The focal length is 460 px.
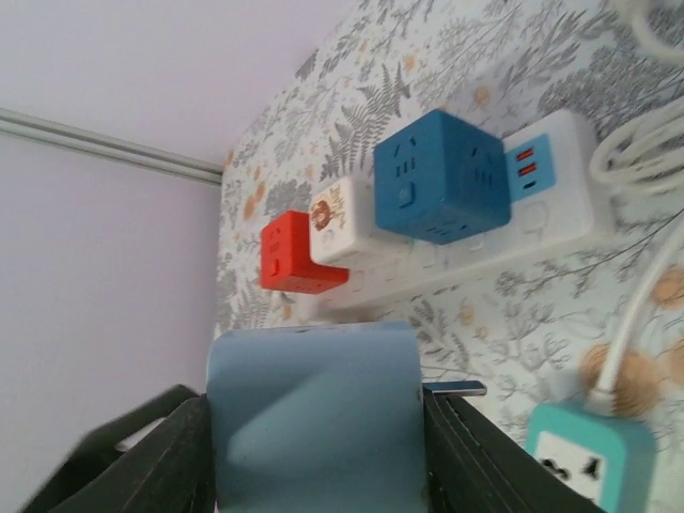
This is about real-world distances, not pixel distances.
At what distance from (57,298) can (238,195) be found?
32.0 centimetres

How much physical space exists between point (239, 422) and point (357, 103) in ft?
1.521

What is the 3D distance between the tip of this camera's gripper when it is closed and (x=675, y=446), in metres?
0.215

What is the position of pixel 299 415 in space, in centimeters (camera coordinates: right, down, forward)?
(-0.8, 3.0, 8.6)

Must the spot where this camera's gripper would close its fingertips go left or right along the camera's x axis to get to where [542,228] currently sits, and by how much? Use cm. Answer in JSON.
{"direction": "right", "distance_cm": 11.6}

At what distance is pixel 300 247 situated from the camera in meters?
0.388

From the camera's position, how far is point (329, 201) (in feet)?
1.134

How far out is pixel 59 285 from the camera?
67.6cm

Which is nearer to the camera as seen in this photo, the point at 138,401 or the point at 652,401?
the point at 652,401

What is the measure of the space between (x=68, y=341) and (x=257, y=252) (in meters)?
0.316

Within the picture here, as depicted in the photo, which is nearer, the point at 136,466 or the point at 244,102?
the point at 136,466

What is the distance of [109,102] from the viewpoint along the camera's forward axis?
0.677 metres

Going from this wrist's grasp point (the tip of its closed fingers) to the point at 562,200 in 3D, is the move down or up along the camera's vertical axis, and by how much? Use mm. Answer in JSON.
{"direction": "up", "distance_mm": 66}

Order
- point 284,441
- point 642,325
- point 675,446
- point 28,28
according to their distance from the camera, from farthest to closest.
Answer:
point 28,28 → point 642,325 → point 675,446 → point 284,441

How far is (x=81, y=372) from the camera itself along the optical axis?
2.165ft

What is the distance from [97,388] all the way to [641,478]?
68.2 cm

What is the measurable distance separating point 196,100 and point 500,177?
1.807ft

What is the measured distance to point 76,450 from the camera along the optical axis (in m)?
0.224

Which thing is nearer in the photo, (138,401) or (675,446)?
(675,446)

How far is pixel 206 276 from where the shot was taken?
82.2cm

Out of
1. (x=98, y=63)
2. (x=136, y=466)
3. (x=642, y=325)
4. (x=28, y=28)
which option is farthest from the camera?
(x=98, y=63)

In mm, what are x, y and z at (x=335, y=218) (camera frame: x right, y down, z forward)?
(-6, -28, 335)

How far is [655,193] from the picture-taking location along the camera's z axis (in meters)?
0.246

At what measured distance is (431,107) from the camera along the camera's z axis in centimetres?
40.3

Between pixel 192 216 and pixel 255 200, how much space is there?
21.3 centimetres

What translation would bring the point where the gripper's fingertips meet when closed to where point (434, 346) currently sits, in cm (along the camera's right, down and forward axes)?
(7.4, 3.5, 26.3)

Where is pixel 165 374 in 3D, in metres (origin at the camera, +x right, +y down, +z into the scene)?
(-0.289, 0.192, 0.729)
